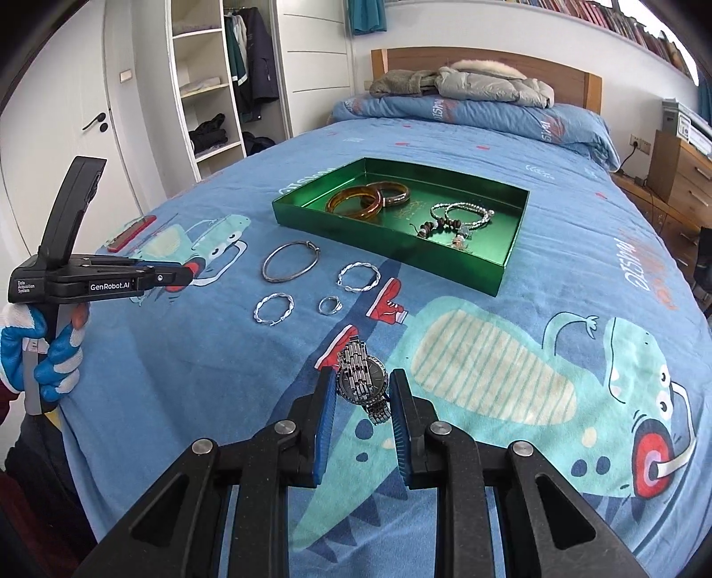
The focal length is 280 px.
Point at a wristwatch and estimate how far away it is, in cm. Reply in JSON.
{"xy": [362, 378], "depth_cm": 11.2}
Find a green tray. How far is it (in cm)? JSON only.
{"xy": [389, 235], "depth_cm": 26.3}
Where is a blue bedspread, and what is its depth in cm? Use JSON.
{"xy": [574, 362], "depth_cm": 16.9}
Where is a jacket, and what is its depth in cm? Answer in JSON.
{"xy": [468, 79], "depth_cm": 93.5}
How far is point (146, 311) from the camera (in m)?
0.280
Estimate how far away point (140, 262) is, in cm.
20.1
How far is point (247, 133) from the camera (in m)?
1.383
